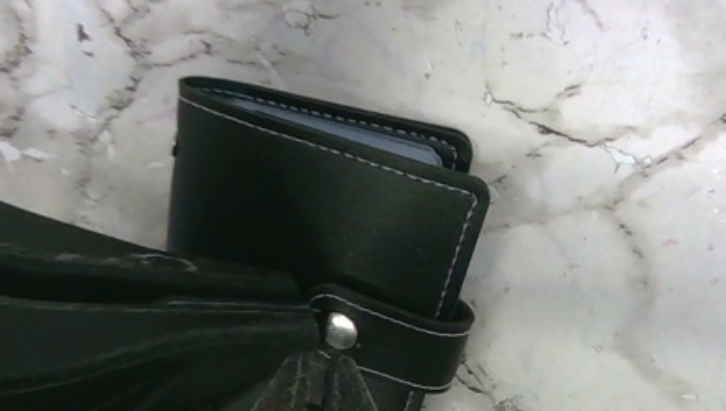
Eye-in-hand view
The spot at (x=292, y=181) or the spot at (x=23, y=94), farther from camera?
spot at (x=23, y=94)
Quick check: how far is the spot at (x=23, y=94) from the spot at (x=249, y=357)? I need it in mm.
109
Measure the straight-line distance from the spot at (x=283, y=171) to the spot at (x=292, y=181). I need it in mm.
3
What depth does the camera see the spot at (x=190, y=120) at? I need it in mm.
168
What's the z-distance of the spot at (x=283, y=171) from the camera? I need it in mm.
161
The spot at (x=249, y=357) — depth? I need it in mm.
151
